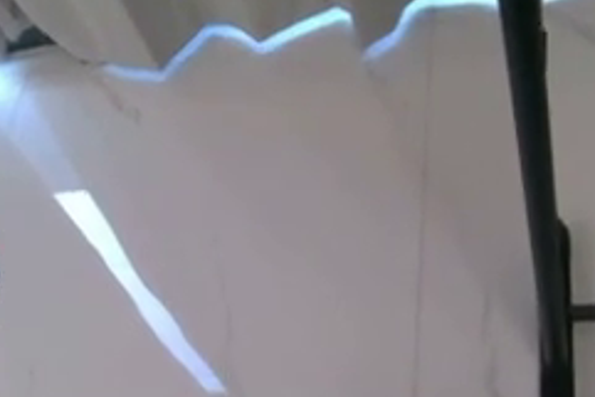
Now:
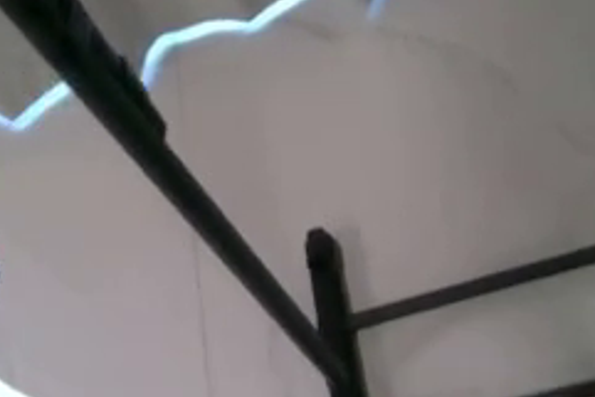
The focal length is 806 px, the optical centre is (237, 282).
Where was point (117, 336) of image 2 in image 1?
[331, 269]
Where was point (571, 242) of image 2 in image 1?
out of view
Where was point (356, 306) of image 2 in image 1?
[576, 299]
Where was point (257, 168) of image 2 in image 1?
[498, 147]
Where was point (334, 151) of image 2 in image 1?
[580, 149]
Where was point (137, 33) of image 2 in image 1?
out of view
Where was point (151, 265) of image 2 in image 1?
[376, 212]
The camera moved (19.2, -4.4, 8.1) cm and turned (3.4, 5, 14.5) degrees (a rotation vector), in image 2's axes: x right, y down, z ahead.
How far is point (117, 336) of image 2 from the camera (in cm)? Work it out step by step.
Match in image 1: (331, 269)
Lens distortion: small
Without the rotation = (331, 269) rotated by (-3.4, -5, -14.5) degrees = (261, 302)
Disparity in x = 261 - 117 = 144 px
Pixels from centre = 261 - 237 = 24 px
Depth = (focal length * move right - pixels from centre * move ahead) / disparity = (806 * 19.2 - 24 * 8.1) / 144 = (15475.2 - 194.4) / 144 = 15280.8 / 144 = 106.1 cm
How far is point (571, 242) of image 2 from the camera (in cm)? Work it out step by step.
Match in image 1: out of view, so can't triangulate
Depth by eye: about 87.0 cm
